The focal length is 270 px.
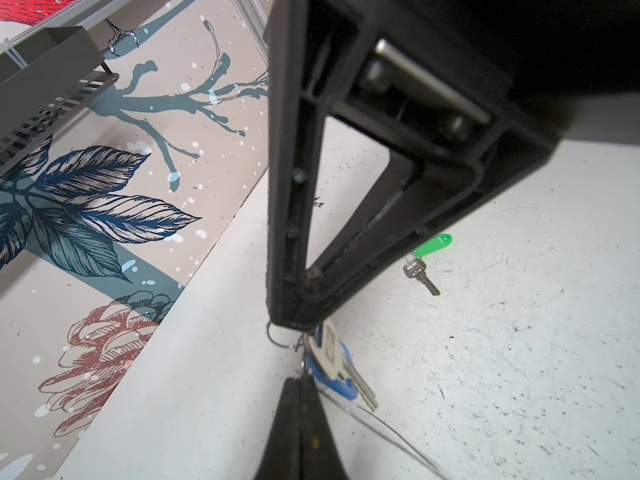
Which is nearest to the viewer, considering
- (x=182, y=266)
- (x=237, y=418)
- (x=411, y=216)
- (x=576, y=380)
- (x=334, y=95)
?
(x=334, y=95)

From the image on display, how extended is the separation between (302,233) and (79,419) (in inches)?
26.03

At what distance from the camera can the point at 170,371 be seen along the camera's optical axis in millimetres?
433

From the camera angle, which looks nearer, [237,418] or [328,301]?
[328,301]

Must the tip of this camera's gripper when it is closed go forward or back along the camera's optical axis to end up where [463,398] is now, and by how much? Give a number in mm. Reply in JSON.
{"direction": "forward", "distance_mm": 158}

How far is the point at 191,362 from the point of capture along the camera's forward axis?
0.422 metres

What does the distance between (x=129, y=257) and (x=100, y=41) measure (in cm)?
36.9

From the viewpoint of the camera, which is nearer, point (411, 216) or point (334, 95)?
point (334, 95)

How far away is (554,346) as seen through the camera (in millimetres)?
248

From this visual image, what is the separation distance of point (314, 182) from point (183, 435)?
42.9 centimetres

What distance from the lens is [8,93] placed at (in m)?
0.261

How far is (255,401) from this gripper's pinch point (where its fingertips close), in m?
0.289

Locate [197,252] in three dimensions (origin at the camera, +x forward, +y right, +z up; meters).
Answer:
(0.612, -0.289, -0.026)

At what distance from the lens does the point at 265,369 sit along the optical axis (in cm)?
35.7

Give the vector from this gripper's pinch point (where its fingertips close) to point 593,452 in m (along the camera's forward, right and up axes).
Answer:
(0.112, 0.196, -0.088)

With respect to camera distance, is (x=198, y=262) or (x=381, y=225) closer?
(x=381, y=225)

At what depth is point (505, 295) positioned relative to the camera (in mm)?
286

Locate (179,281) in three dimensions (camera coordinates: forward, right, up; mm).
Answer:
(585, -318, -86)

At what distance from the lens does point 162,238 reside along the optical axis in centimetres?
55.4

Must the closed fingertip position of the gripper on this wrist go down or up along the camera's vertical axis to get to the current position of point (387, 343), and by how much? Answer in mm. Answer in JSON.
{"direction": "down", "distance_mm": 58}

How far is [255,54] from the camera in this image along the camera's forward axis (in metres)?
0.680

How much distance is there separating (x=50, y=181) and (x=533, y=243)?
27.02 inches

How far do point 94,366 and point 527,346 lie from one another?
654 mm

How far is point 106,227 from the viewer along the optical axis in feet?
1.556

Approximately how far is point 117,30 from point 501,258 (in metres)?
0.694

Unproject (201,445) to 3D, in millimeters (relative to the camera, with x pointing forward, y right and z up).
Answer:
(333, -151, -241)

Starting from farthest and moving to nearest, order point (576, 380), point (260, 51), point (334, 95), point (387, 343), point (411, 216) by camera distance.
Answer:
point (260, 51) → point (387, 343) → point (576, 380) → point (411, 216) → point (334, 95)
